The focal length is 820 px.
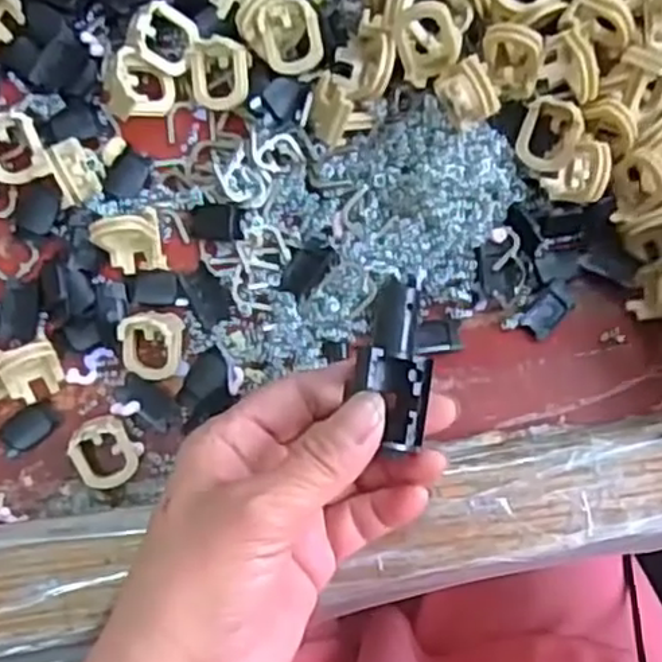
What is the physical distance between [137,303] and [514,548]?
0.553 ft

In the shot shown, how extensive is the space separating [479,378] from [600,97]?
11.0 cm

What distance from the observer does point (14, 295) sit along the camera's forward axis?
1.031ft

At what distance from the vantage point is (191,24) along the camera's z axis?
0.332m

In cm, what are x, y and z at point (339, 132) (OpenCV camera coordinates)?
(0.4, -7.2, 32.4)

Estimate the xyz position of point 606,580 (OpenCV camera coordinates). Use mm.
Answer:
(144, 130, 408)

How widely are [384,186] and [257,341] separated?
0.075 metres

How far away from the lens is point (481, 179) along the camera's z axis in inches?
12.49

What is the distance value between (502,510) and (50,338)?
0.181 m

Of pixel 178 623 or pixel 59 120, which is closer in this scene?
pixel 178 623

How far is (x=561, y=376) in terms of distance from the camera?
1.053 ft

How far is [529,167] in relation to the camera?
0.323m

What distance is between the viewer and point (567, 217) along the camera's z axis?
1.062 feet

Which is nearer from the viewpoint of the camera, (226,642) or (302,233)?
(226,642)

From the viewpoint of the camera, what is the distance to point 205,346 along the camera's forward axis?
0.315 m

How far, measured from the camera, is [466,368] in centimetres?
32.1

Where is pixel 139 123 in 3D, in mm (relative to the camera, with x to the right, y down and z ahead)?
(-74, -78, 335)

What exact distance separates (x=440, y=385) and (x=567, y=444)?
0.174 ft

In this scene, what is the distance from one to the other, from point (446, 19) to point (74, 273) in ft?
0.533

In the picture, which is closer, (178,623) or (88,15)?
(178,623)

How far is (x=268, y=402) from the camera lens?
0.265 m
